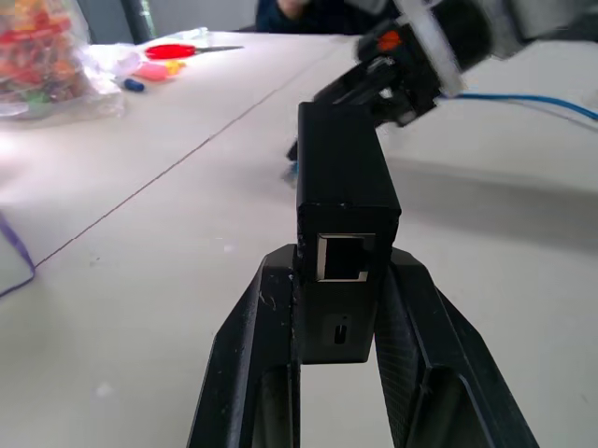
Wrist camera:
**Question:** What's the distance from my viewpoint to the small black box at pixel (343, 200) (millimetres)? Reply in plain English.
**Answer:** About 75 mm from the camera.

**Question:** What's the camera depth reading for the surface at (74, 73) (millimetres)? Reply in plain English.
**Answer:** The depth is 379 mm.

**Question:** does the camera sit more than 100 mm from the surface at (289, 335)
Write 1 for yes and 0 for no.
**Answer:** 0

